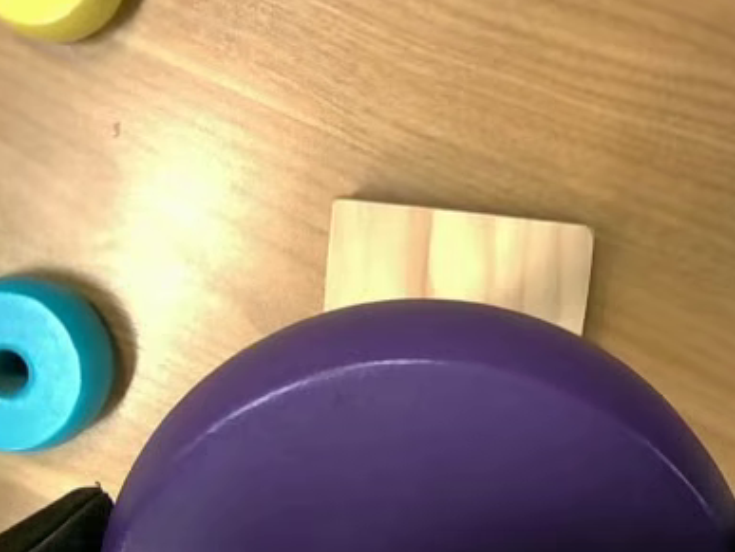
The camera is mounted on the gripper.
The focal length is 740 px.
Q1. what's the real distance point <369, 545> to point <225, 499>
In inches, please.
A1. 0.6

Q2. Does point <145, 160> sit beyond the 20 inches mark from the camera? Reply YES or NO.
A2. NO.

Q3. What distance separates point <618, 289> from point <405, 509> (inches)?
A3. 7.5

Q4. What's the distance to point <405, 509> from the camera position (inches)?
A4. 3.0

